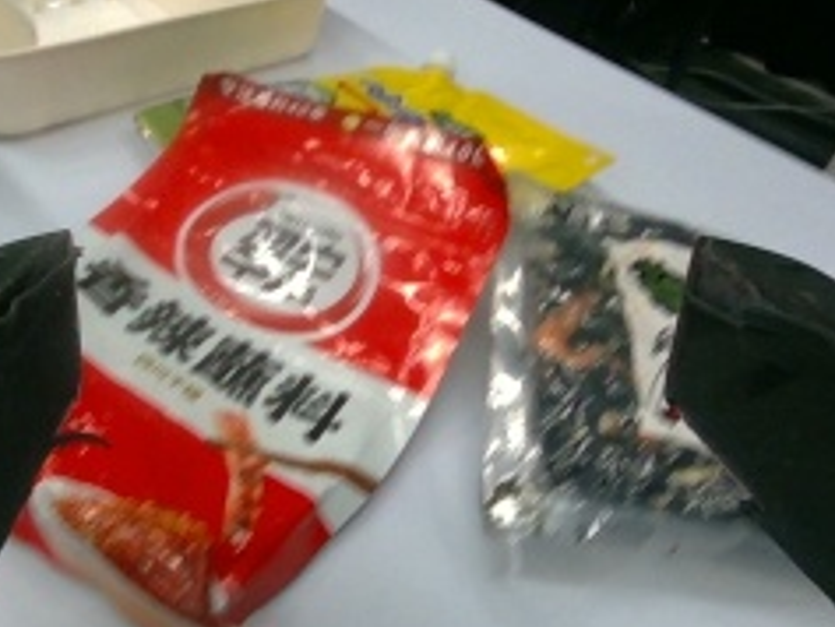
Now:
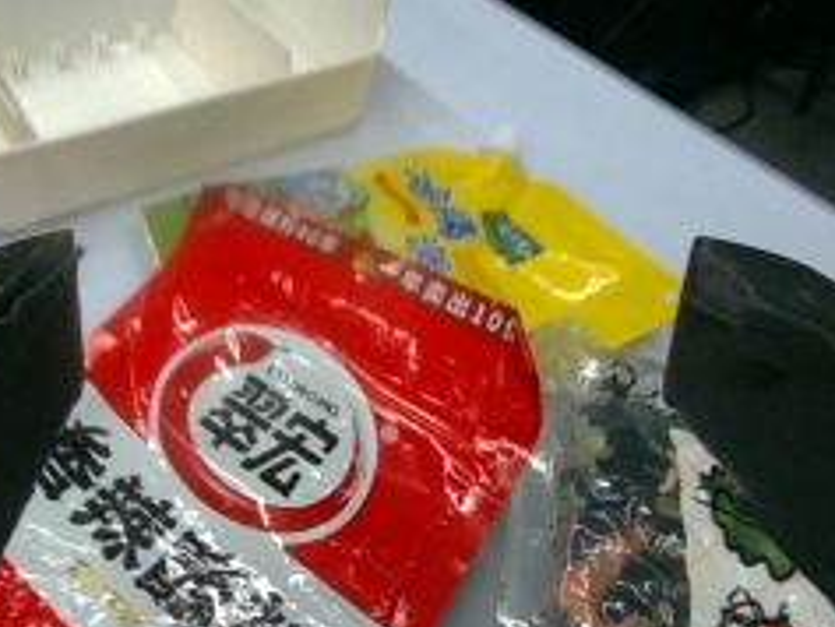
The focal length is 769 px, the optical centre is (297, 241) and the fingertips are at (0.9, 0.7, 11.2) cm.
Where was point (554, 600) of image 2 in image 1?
[532, 342]
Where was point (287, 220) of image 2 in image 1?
[279, 99]
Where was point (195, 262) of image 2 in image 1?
[201, 136]
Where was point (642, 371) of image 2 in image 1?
[580, 202]
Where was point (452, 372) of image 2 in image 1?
[435, 203]
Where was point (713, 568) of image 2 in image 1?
[647, 317]
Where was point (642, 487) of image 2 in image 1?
[588, 272]
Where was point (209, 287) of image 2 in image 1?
[216, 154]
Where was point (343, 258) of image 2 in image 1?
[333, 124]
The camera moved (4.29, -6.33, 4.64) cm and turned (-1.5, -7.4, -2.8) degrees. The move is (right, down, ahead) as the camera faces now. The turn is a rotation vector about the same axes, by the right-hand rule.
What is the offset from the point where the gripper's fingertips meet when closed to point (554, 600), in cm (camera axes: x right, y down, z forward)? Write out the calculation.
In image 1: (532, 342)
Lens distortion: small
With the camera's turn undone = (532, 342) rotated by (1.5, 7.4, 2.8) degrees = (640, 340)
Parallax in y = 340 - 600 = -260 px
Pixels from centre = 340 - 241 = 99 px
Depth = (focal length × move down - pixels from centre × move ahead) / parallax = (769 × (-6.33) - 99 × 4.64) / (-260) = (-4867.77 - 459.36) / (-260) = -5327.13 / (-260) = 20.5 cm
Right of the camera = (x - centre x) × depth / focal length = (554 - 297) × 20.5 / 769 = 6.9 cm
Down from the camera = (y - centre y) × depth / focal length = (600 - 241) × 20.5 / 769 = 9.6 cm
From the fingertips = (right, down, depth) - fingertips = (6.9, 9.6, 20.5) - (0.9, 0.7, 11.2) = (6.0, 8.9, 9.3) cm
If I closed now, would that point be between the fingertips? no
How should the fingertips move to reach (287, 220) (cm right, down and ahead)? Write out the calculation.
In image 1: (279, 99)
Lens distortion: small
With the camera's turn undone = (279, 99) rotated by (1.5, 7.4, 2.8) degrees = (386, 79)
Parallax in y = 79 - 220 = -141 px
Pixels from centre = 79 - 241 = -162 px
Depth = (focal length × move down - pixels from centre × move ahead) / parallax = (769 × (-6.33) - (-162) × 4.64) / (-141) = (-4867.77 - (-751.68)) / (-141) = -4116.09 / (-141) = 29.2 cm
Right of the camera = (x - centre x) × depth / focal length = (287 - 297) × 29.2 / 769 = -0.4 cm
Down from the camera = (y - centre y) × depth / focal length = (220 - 241) × 29.2 / 769 = -0.8 cm
From the fingertips = (right, down, depth) - fingertips = (-0.4, -0.8, 29.2) - (0.9, 0.7, 11.2) = (-1.3, -1.5, 18.0) cm
If I closed now, would that point be between the fingertips? no
